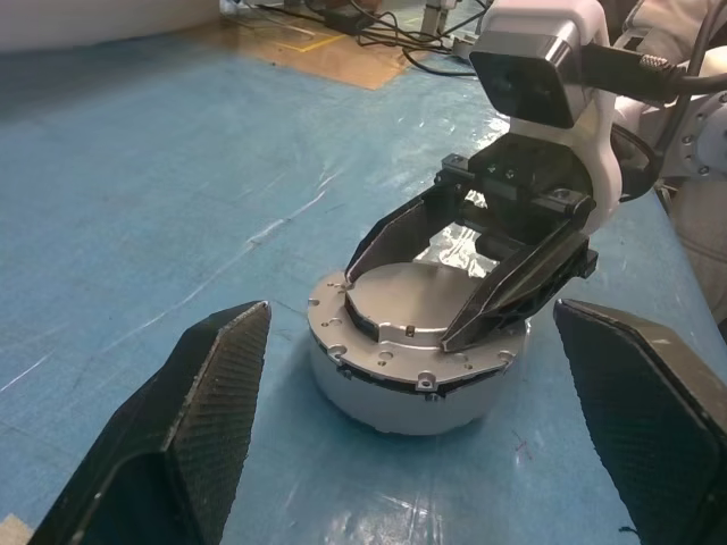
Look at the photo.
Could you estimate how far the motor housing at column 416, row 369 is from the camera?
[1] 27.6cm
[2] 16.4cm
2
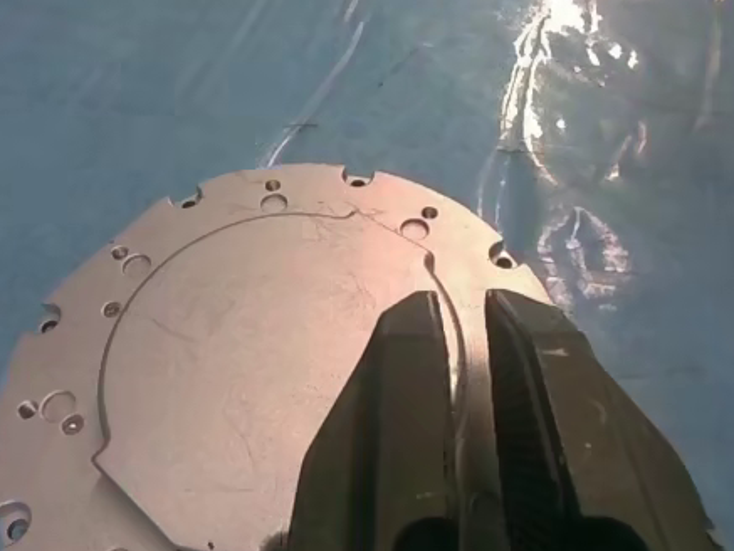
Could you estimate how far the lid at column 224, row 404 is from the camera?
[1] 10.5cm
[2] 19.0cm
1
